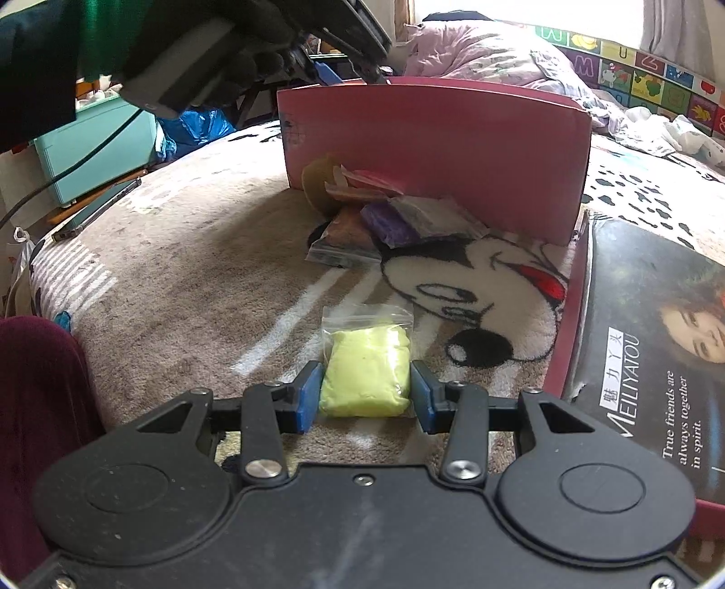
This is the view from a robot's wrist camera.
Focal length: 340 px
point (441, 395) depth estimate: 10cm.
the flat box lid at (643, 353) depth (from camera): 11cm.
distance camera to point (442, 349): 16cm.
viewer distance to point (400, 126): 24cm.
point (651, 242) to the flat box lid at (643, 353) dist: 12cm.
